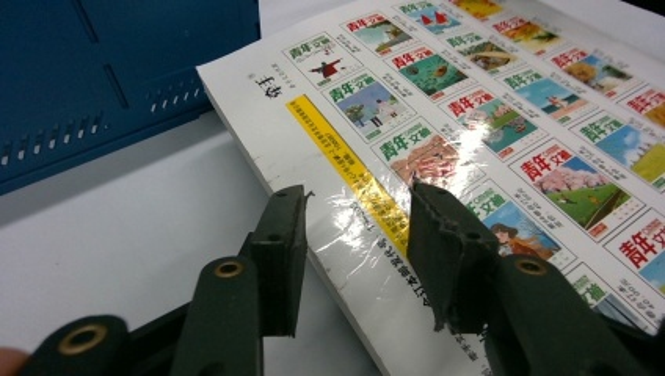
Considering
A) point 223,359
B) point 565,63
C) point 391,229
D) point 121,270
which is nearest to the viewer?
point 223,359

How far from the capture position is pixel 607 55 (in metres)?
0.169

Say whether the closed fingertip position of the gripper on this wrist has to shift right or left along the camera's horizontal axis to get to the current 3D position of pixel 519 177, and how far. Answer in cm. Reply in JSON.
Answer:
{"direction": "right", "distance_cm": 5.7}

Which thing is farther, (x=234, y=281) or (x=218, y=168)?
(x=218, y=168)

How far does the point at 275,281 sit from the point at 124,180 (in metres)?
0.142

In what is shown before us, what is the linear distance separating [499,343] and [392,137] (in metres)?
0.086

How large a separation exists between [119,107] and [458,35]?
179mm

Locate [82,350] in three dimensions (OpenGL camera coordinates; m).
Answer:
(-0.037, -0.024, -0.050)

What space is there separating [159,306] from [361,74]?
133 mm

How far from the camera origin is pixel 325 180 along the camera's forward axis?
0.401ft

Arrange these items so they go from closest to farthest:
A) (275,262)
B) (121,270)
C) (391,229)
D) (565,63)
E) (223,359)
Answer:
1. (223,359)
2. (275,262)
3. (391,229)
4. (121,270)
5. (565,63)

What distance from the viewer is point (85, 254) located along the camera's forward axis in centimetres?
14.7

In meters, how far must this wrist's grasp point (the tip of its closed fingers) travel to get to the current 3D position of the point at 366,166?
0.020

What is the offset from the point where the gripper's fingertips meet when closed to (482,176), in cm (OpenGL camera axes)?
(4.4, 1.2, -0.8)

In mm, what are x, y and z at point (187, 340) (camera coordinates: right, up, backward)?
(-21, -23, -50)

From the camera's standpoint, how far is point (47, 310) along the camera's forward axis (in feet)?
0.430

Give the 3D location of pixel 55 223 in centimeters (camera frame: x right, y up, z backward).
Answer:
(-12.7, -1.6, -15.5)

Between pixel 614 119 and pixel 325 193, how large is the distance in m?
0.129

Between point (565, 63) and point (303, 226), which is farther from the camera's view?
point (565, 63)

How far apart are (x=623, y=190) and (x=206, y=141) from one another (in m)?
0.197

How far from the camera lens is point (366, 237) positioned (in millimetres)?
106

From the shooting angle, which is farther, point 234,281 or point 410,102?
point 410,102

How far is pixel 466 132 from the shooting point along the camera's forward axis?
0.443 feet

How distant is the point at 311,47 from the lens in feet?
0.553

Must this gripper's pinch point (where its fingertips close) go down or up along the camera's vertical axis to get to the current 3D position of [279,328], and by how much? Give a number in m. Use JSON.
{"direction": "down", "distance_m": 0.023}

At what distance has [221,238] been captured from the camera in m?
0.158

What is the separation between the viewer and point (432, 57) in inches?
6.53
